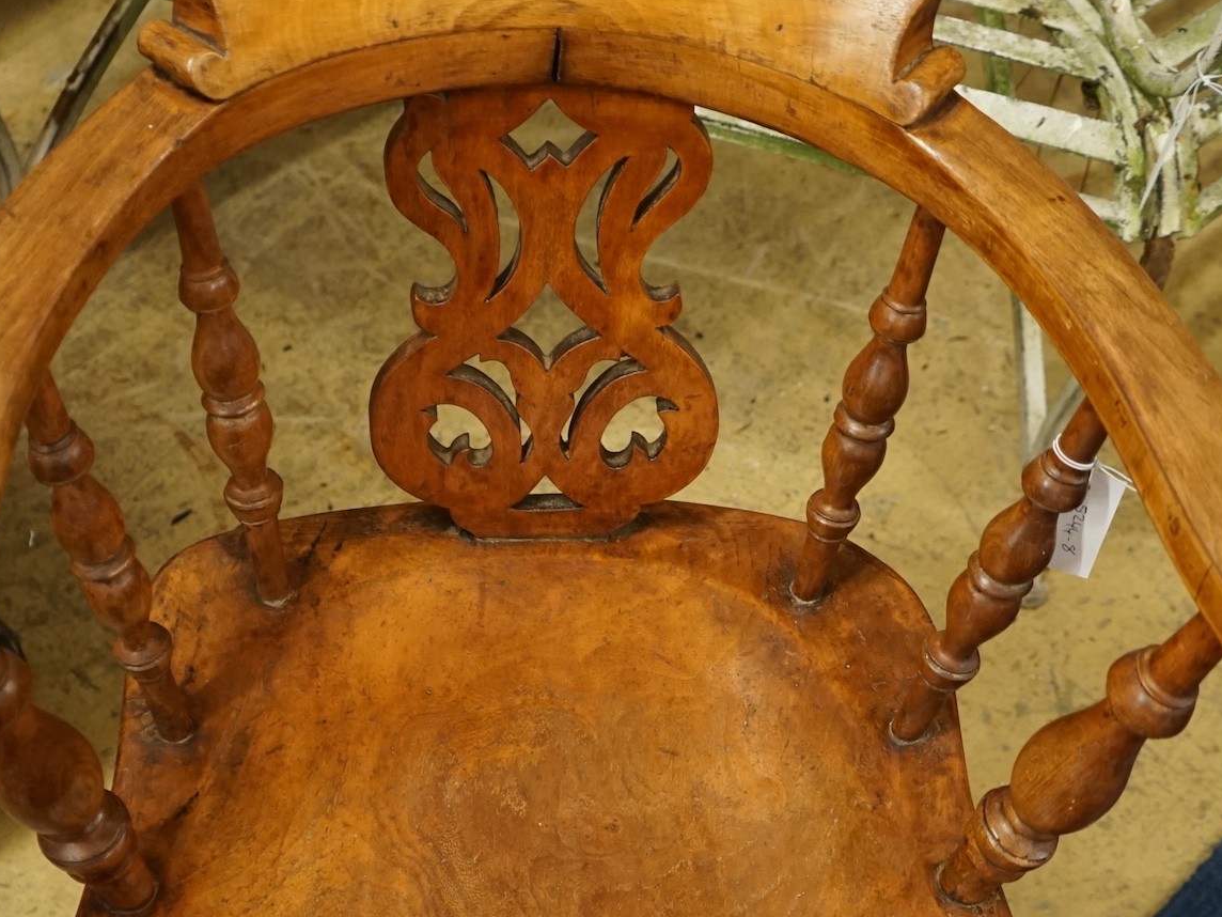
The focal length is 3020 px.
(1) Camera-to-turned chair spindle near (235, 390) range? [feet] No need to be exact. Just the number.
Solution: 5
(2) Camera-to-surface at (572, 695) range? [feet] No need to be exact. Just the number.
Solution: 5
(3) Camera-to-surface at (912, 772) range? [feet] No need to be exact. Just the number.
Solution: 5
